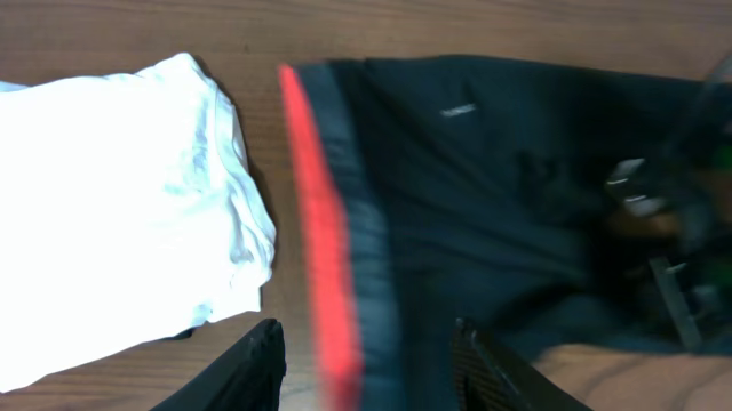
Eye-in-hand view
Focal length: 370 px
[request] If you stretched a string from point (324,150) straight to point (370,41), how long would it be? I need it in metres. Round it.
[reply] It's about 0.14 metres.
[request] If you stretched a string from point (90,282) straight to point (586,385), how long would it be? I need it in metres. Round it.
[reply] It's about 0.40 metres.
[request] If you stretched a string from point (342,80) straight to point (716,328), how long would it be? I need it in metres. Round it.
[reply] It's about 0.36 metres.
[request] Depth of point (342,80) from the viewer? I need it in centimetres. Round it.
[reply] 38 centimetres from the camera.
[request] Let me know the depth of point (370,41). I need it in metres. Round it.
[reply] It's roughly 0.40 metres from the lens.
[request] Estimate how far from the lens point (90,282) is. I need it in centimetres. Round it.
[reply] Estimated at 24 centimetres.
